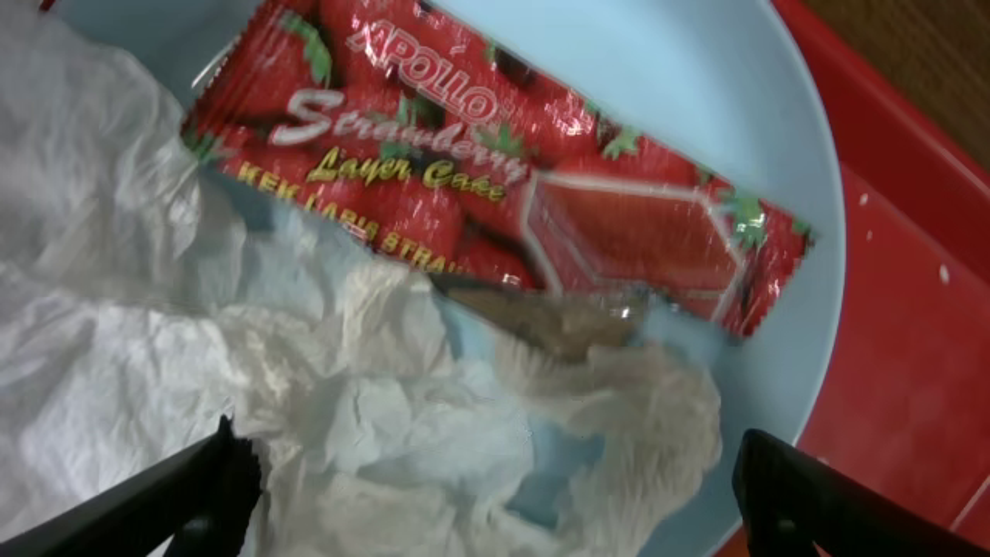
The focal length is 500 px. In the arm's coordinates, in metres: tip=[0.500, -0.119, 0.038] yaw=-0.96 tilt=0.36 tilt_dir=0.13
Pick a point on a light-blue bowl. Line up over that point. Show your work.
Light-blue bowl: pixel (689, 64)
Going straight down, the gripper lands at: (474, 409)
Gap right in the picture: about 0.050 m
Gap up in the picture: about 0.081 m
Picture right, in the arm's axes = (cos(yaw), sin(yaw)) = (cos(-0.96), sin(-0.96)) = (0.574, -0.819)
Picture up, in the arm's axes = (-sin(yaw), cos(yaw)) = (0.819, 0.574)
Move = gap right * picture right + gap up * picture up = 0.050 * (0.574, -0.819) + 0.081 * (0.819, 0.574) = (0.095, 0.006) m
New position = tip + move = (0.500, -0.119) + (0.095, 0.006) = (0.595, -0.113) m
Distance to move = sqrt(0.095^2 + 0.006^2) = 0.095 m
Lined up before moving (within 0.02 m)? 0.095 >= 0.02, so no
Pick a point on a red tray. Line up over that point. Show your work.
Red tray: pixel (899, 426)
Going straight down, the gripper lands at: (474, 409)
Gap right in the picture: about 0.141 m
Gap up in the picture: about -0.022 m
Picture right, in the arm's axes = (cos(yaw), sin(yaw)) = (cos(-0.96), sin(-0.96)) = (0.574, -0.819)
Picture up, in the arm's axes = (-sin(yaw), cos(yaw)) = (0.819, 0.574)
Move = gap right * picture right + gap up * picture up = 0.141 * (0.574, -0.819) + (-0.022) * (0.819, 0.574) = (0.063, -0.128) m
New position = tip + move = (0.500, -0.119) + (0.063, -0.128) = (0.563, -0.247) m
Distance to move = sqrt(0.063^2 + (-0.128)^2) = 0.143 m
Lined up before moving (within 0.02 m)? 0.143 >= 0.02, so no
